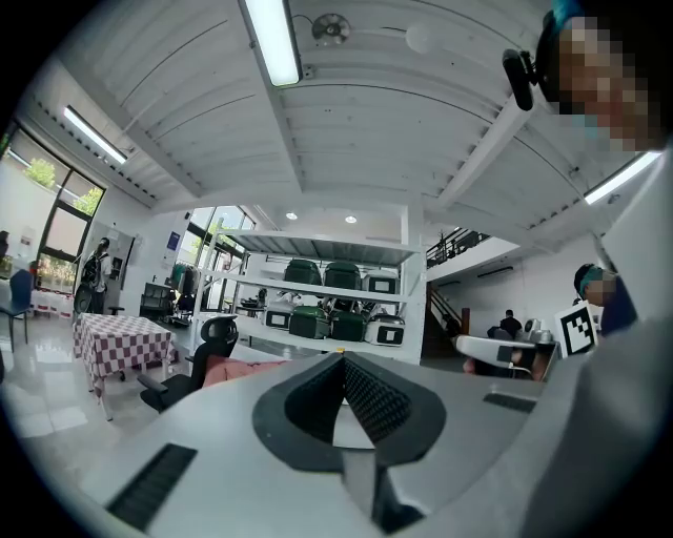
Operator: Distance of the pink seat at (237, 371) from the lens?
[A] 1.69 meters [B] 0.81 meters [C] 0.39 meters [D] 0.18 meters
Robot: [B] 0.81 meters
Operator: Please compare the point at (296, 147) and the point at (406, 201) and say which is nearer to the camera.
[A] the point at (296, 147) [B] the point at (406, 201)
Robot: [A] the point at (296, 147)
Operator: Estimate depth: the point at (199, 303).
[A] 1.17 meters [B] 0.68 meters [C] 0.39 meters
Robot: [A] 1.17 meters
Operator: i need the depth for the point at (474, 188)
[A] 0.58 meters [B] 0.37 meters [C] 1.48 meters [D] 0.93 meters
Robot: [C] 1.48 meters
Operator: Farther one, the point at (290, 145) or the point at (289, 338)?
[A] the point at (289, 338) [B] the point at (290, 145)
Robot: [B] the point at (290, 145)
